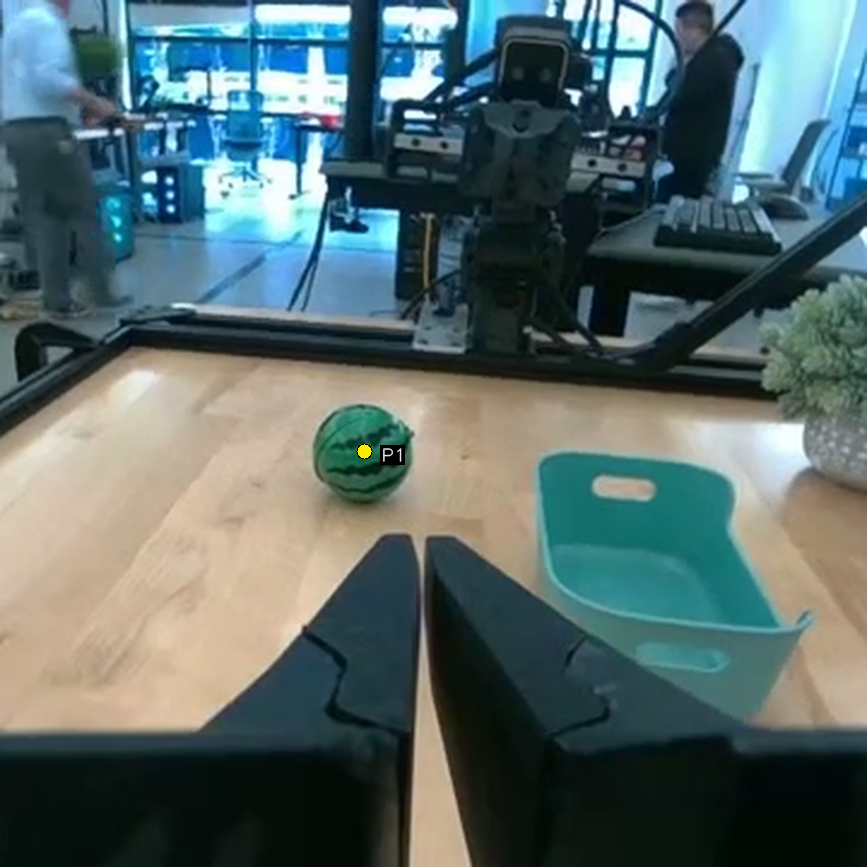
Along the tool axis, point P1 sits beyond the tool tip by 33.6 cm.
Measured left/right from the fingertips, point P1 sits 0.4 cm left.
